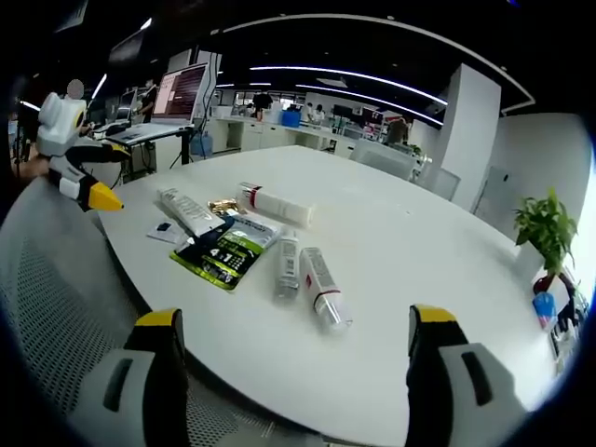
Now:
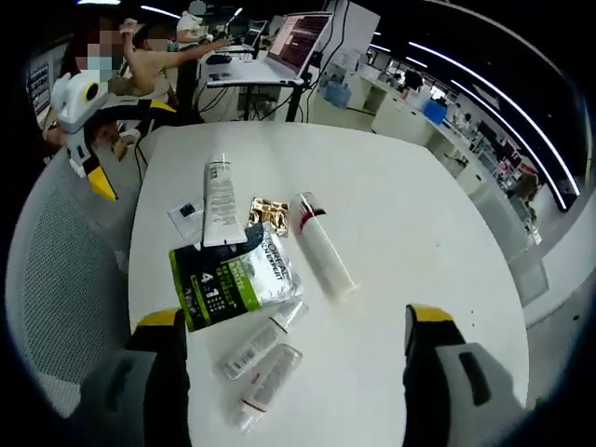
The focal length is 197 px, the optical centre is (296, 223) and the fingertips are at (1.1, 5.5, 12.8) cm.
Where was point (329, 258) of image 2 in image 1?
[283, 205]
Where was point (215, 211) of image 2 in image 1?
[190, 214]
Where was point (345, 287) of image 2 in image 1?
[306, 213]
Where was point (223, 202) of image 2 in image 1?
[192, 207]
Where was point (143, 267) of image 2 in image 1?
[149, 276]
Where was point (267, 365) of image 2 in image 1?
[307, 266]
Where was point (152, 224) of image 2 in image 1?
[138, 248]
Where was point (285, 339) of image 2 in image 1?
[302, 245]
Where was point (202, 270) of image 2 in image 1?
[208, 249]
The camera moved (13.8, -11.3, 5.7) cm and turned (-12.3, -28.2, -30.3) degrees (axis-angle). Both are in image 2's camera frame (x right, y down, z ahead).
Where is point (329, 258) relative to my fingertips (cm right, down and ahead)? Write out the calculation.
Match in image 1: (283, 205)
Lens distortion: small
With the camera's turn undone = (283, 205) rotated by (12.3, 28.2, 30.3) degrees = (409, 181)
Disparity in x = 409 - 329 = 80 px
Pixels from centre = 409 - 296 = 113 px
Depth = (focal length · move right - pixels from centre · move ahead) / disparity = (197 · 13.8 - 113 · 5.7) / 80 = (2718.6 - 644.1) / 80 = 2074.5 / 80 = 25.9 cm
Right of the camera ≈ 4.5 cm
Down from the camera ≈ 4.7 cm
Offset = (right, down, depth) - fingertips = (4.5, 4.7, 25.9) - (1.1, 5.5, 12.8) = (3.4, -0.8, 13.1) cm
Would the fingertips close on that exact spot? no
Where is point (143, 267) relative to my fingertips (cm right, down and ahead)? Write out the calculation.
Match in image 1: (149, 276)
Lens distortion: too large to triangulate
Depth ≈ 20.4 cm
Right of the camera ≈ -20.8 cm
Down from the camera ≈ 6.1 cm
Offset = (right, down, depth) - fingertips = (-20.8, 6.1, 20.4) - (1.1, 5.5, 12.8) = (-21.9, 0.6, 7.6) cm
Would the fingertips close on that exact spot? no
